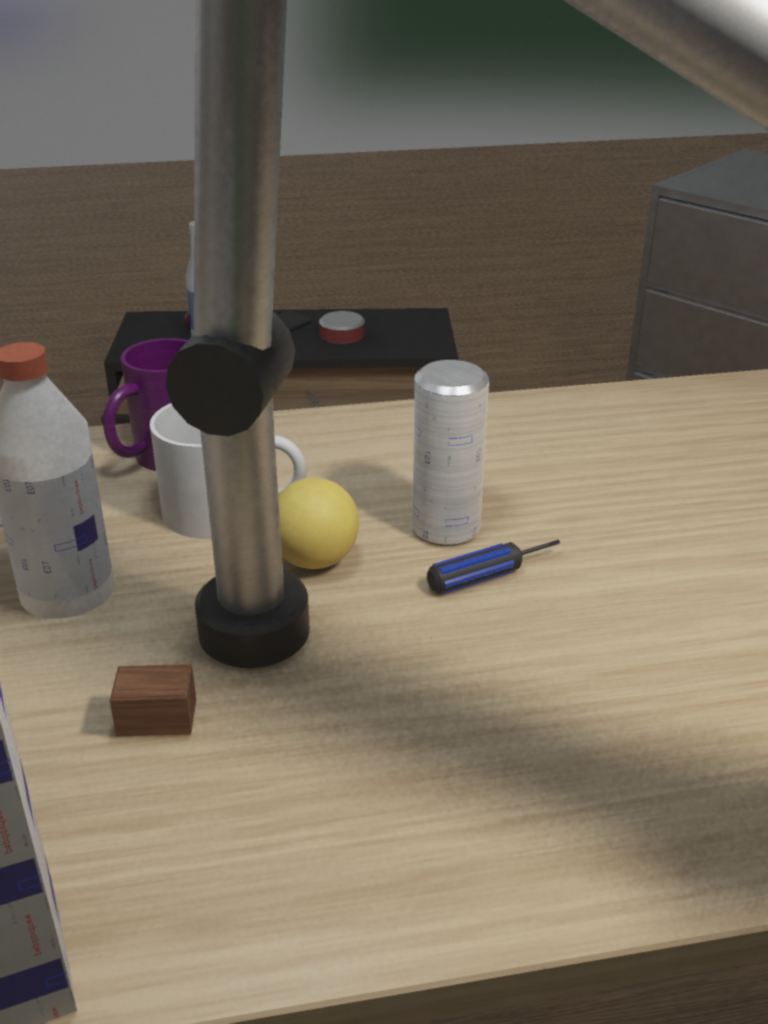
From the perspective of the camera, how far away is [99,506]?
2.391ft

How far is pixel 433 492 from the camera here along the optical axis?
786 mm

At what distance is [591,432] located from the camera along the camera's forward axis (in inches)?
38.03

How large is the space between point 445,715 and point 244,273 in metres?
0.292

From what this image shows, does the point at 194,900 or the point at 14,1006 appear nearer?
the point at 14,1006

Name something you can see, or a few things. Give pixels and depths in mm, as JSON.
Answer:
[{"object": "bottle", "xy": [49, 492], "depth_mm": 686}, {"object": "screwdriver", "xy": [478, 566], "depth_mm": 761}]

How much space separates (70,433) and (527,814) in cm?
36.7

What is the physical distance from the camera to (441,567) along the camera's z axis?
2.472 feet

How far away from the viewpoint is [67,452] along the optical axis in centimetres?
68.1

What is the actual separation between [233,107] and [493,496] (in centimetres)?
43.5

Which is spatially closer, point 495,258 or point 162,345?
point 162,345

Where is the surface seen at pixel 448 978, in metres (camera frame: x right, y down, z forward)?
(0.031, 0.223, 0.509)

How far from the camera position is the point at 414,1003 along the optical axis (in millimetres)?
511

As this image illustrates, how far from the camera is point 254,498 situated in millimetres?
641

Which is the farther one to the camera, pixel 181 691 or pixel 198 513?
pixel 198 513

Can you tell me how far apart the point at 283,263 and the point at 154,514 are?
303.5 centimetres

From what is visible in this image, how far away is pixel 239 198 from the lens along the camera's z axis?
539 millimetres

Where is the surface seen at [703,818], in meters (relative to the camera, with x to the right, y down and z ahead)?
(0.177, 0.170, 0.591)
